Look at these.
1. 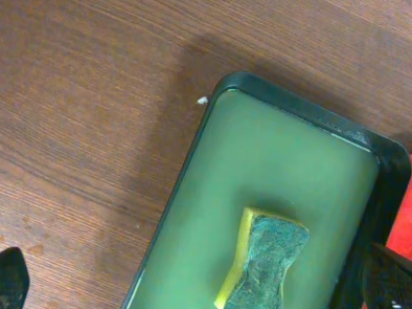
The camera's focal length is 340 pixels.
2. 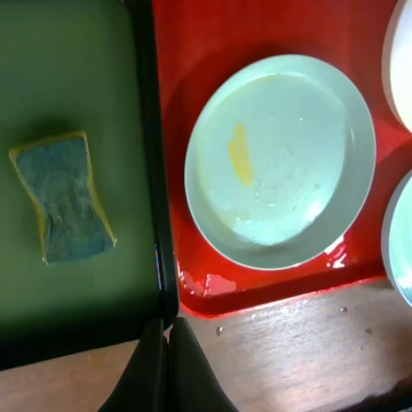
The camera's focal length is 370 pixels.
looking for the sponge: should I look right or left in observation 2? left
